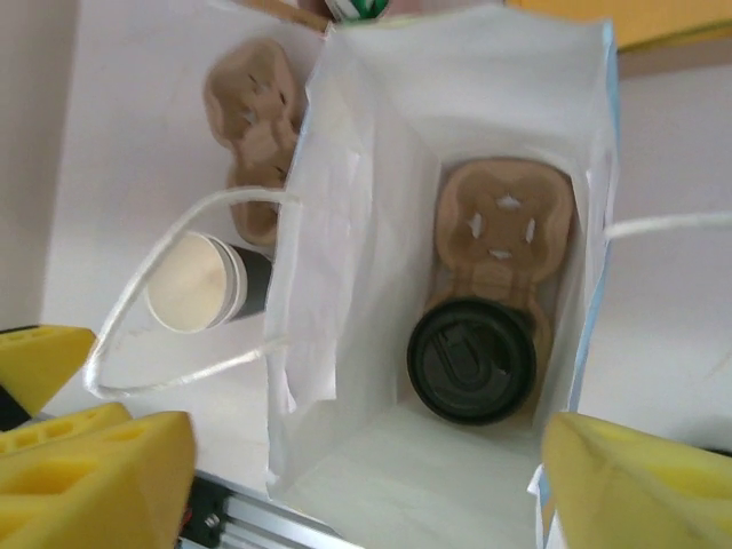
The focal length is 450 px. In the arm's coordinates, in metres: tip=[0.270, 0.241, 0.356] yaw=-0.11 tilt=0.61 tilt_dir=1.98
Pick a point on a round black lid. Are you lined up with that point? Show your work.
Round black lid: at (472, 360)
Spot straight below the gripper: (478, 342)
Gap right in the picture ≈ -0.004 m
Gap up in the picture ≈ -0.012 m
Picture right, in the arm's axes = (cos(yaw), sin(yaw)) = (cos(-0.11), sin(-0.11)) = (0.994, -0.110)
Picture up, in the arm's axes = (-sin(yaw), cos(yaw)) = (0.110, 0.994)
Move = gap right * picture right + gap up * picture up = -0.004 * (0.994, -0.110) + (-0.012) * (0.110, 0.994) = (-0.005, -0.011) m
Goal = tip + move = (0.270, 0.241) + (-0.005, -0.011) = (0.265, 0.230) m
Distance to move = sqrt((-0.005)^2 + (-0.011)^2) = 0.012 m
Lined up (within 0.02 m)? 0.012 < 0.02, so yes
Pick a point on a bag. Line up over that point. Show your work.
Bag: at (355, 172)
Spot straight below the gripper: (478, 342)
Gap right in the picture ≈ -0.055 m
Gap up in the picture ≈ 0.098 m
Picture right, in the arm's axes = (cos(yaw), sin(yaw)) = (cos(-0.11), sin(-0.11)) = (0.994, -0.110)
Picture up, in the arm's axes = (-sin(yaw), cos(yaw)) = (0.110, 0.994)
Move = gap right * picture right + gap up * picture up = -0.055 * (0.994, -0.110) + 0.098 * (0.110, 0.994) = (-0.044, 0.103) m
Goal = tip + move = (0.270, 0.241) + (-0.044, 0.103) = (0.226, 0.344) m
Distance to move = sqrt((-0.044)^2 + 0.103^2) = 0.112 m
Lined up to begin with (within 0.02 m)? 0.112 >= 0.02, so no
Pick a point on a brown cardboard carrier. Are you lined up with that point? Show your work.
Brown cardboard carrier: at (503, 224)
Spot straight below the gripper: (478, 342)
Gap right in the picture ≈ 0.012 m
Gap up in the picture ≈ 0.097 m
Picture right, in the arm's axes = (cos(yaw), sin(yaw)) = (cos(-0.11), sin(-0.11)) = (0.994, -0.110)
Picture up, in the arm's axes = (-sin(yaw), cos(yaw)) = (0.110, 0.994)
Move = gap right * picture right + gap up * picture up = 0.012 * (0.994, -0.110) + 0.097 * (0.110, 0.994) = (0.023, 0.095) m
Goal = tip + move = (0.270, 0.241) + (0.023, 0.095) = (0.293, 0.336) m
Distance to move = sqrt(0.023^2 + 0.095^2) = 0.098 m
Lined up (within 0.02 m)? 0.098 >= 0.02, so no
